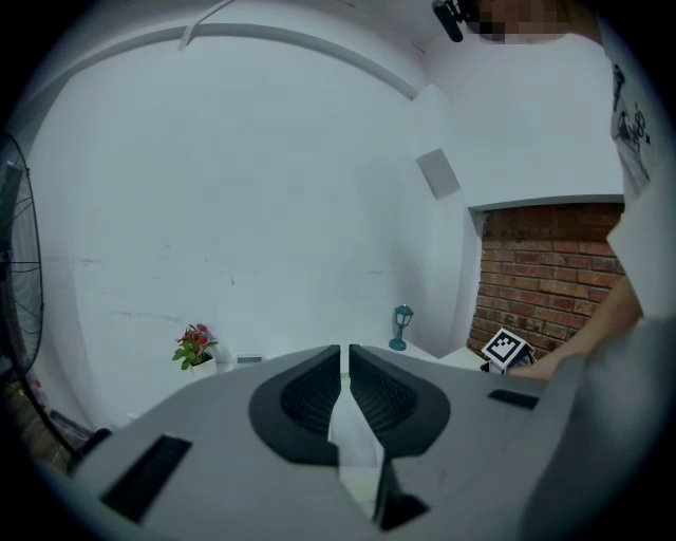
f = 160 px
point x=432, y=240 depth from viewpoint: 29.2 inches.
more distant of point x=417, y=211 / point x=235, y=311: Point x=417, y=211.
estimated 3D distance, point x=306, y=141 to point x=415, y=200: 20.8 inches.
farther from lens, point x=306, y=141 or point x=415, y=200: Point x=415, y=200.
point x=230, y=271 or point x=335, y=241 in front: Point x=230, y=271.
